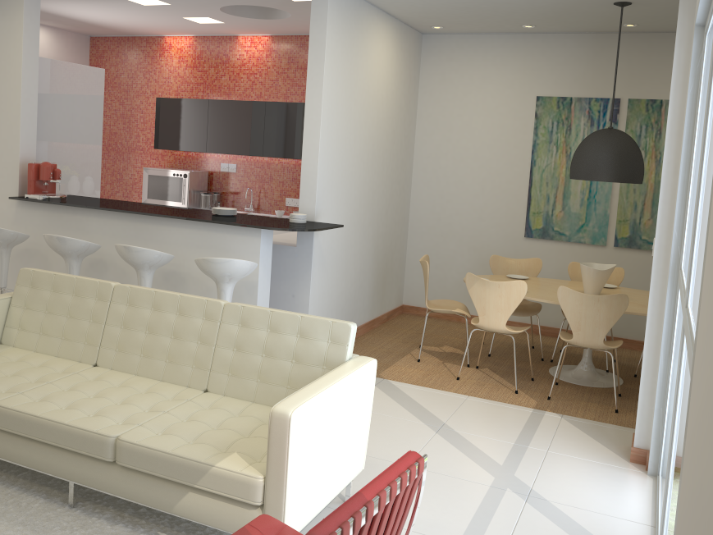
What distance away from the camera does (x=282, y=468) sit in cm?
303

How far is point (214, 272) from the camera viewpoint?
5.12 m

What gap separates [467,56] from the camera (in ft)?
25.8

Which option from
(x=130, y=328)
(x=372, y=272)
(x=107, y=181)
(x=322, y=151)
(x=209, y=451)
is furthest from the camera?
(x=107, y=181)

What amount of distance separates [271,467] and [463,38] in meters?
6.04

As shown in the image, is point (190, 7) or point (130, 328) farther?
point (190, 7)

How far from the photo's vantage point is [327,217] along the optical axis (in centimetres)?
628

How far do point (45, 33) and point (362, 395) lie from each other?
7.69m

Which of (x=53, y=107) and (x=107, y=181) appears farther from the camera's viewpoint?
(x=107, y=181)

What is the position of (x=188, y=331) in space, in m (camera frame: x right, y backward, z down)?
(-0.95, -4.12, 0.36)

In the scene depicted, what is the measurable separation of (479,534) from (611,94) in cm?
520

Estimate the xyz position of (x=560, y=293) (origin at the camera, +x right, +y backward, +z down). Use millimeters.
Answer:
(1567, -5655, 194)

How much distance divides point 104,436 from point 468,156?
557cm

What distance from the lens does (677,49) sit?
169 inches

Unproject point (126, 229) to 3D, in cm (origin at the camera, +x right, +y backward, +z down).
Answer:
(-193, -605, -32)

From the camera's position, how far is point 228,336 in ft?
13.2

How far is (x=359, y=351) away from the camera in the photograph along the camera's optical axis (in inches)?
266

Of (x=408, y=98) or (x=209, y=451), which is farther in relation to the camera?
(x=408, y=98)

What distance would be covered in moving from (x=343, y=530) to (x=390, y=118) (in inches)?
231

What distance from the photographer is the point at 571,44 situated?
7433 mm

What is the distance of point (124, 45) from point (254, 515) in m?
8.14

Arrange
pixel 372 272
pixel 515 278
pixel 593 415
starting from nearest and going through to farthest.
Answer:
pixel 593 415
pixel 515 278
pixel 372 272

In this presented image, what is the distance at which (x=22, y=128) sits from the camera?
6.41 meters
